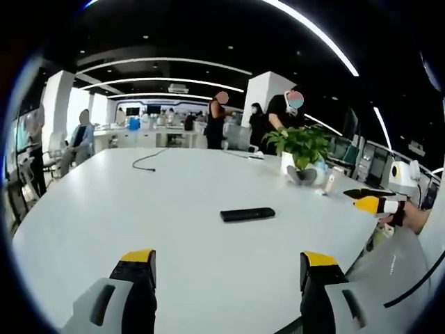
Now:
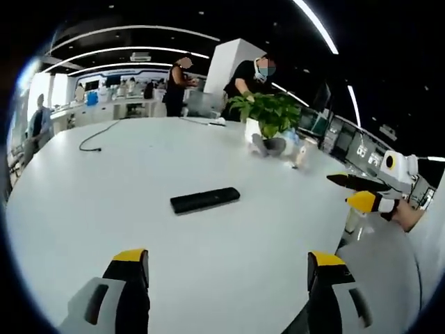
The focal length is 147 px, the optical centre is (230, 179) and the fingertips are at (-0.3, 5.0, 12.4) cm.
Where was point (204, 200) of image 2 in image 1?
[246, 215]
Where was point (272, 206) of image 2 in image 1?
[302, 223]
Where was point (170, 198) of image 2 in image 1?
[220, 211]
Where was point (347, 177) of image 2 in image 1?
[360, 191]
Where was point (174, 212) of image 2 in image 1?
[223, 221]
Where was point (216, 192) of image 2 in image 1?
[256, 210]
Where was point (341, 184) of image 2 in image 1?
[356, 197]
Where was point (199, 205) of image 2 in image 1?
[242, 217]
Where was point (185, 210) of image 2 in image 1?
[232, 220]
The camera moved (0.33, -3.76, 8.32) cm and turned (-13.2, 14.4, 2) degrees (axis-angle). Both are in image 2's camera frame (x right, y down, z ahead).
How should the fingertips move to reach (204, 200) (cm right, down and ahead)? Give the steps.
Match in image 1: (246, 215)
Lens distortion: small
With the camera's turn undone = (246, 215) rotated by (13.2, -14.4, -2) degrees = (209, 180)
Parallax in y = 180 - 200 = -20 px
Pixels from centre = 180 - 179 = 1 px
Depth = (focal length · move down - pixels from centre · move ahead) / parallax = (147 · (-3.76) - 1 · 8.32) / (-20) = (-552.72 - 8.32) / (-20) = -561.04 / (-20) = 28.1 cm
Right of the camera = (x - centre x) · depth / focal length = (204 - 230) · 28.1 / 147 = -5.0 cm
Down from the camera = (y - centre y) · depth / focal length = (200 - 179) · 28.1 / 147 = 4.0 cm
Offset = (right, down, depth) - fingertips = (-5.0, 4.0, 28.1) - (-0.3, 5.0, 12.4) = (-4.7, -1.0, 15.7) cm
Would closing now pinch that exact spot? no
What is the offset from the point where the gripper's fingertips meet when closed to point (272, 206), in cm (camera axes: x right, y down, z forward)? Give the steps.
Match in image 1: (302, 223)
Lens distortion: too large to triangulate
Depth ≈ 34.5 cm
Right of the camera ≈ 10.3 cm
Down from the camera ≈ 6.6 cm
Offset = (right, down, depth) - fingertips = (10.3, 6.6, 34.5) - (-0.3, 5.0, 12.4) = (10.6, 1.6, 22.1) cm
Would closing now pinch that exact spot? no
